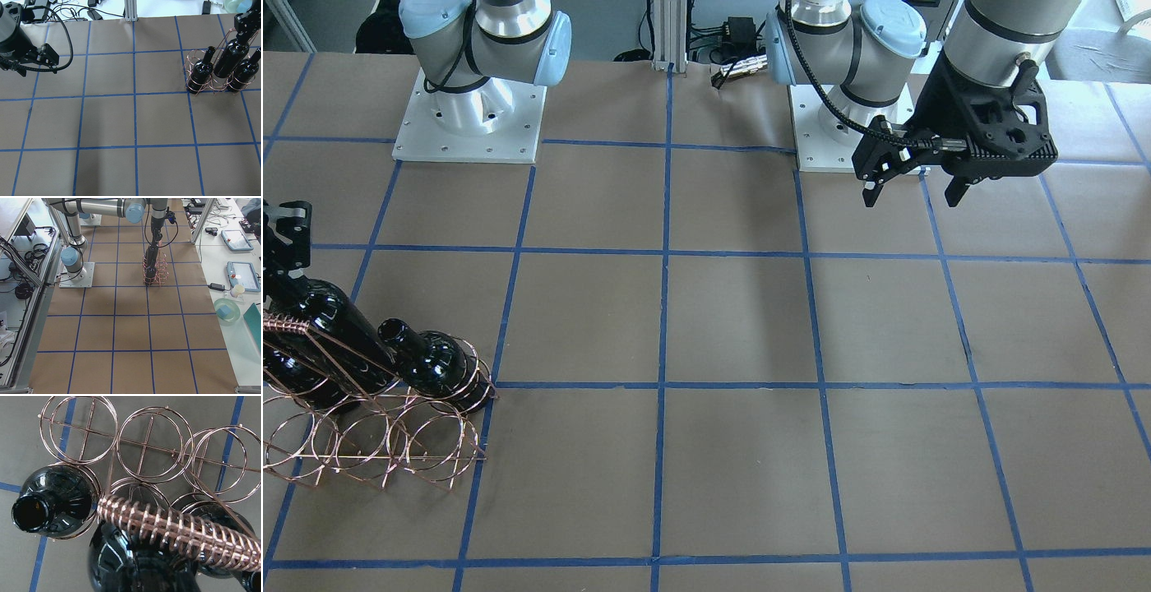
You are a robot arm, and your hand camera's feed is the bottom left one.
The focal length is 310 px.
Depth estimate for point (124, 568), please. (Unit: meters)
Approximately 0.161 meters.
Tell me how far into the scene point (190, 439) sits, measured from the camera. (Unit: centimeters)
Roughly 40.3 centimeters from the viewpoint.
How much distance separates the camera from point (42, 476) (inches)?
11.3 inches or so.
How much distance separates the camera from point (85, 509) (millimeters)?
Estimated at 298 millimeters.
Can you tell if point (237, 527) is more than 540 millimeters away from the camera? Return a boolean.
false
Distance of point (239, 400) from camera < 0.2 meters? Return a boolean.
false
